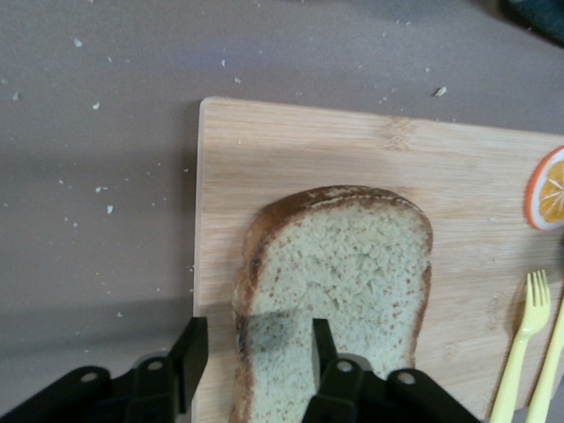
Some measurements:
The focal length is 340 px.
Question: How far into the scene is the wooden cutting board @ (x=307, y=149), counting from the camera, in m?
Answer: 0.164 metres.

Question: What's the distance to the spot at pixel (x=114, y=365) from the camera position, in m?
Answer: 0.178 metres.

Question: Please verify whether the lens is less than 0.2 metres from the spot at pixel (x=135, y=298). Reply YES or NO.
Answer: YES.

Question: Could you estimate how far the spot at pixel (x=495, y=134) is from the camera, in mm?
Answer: 196 millimetres.

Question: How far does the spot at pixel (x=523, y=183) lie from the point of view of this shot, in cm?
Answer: 21.5 centimetres.

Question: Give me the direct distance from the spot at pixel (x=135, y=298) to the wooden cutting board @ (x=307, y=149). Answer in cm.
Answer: 11.3 centimetres.

